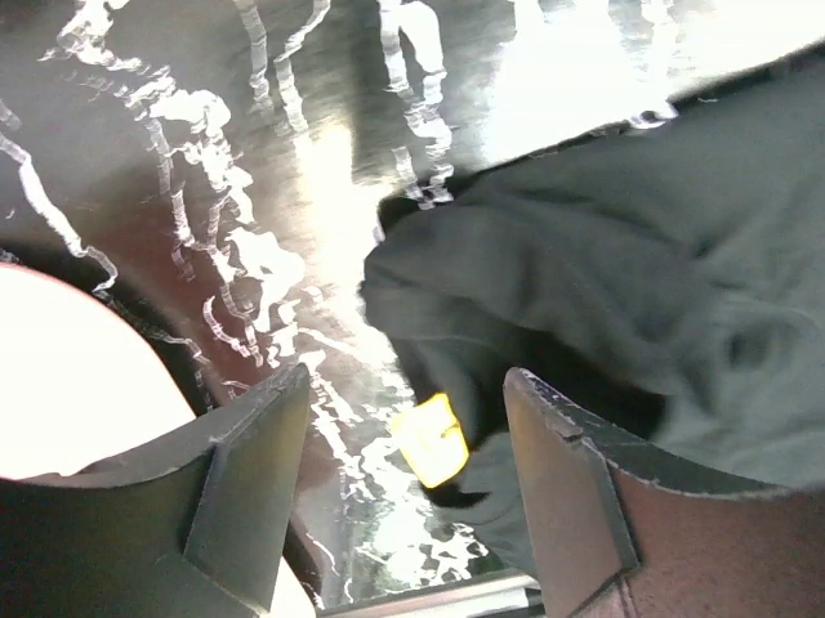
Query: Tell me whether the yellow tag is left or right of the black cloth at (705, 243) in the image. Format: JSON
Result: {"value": "left"}
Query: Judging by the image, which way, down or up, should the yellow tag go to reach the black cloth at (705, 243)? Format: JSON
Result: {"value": "up"}
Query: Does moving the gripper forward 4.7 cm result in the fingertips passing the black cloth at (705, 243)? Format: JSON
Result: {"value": false}
